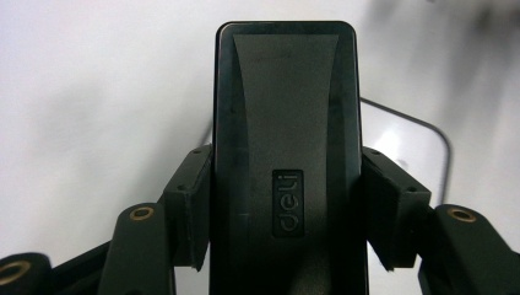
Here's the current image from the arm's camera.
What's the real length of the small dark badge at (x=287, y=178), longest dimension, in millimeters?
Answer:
18 mm
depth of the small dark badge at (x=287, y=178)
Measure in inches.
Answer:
3.0 in
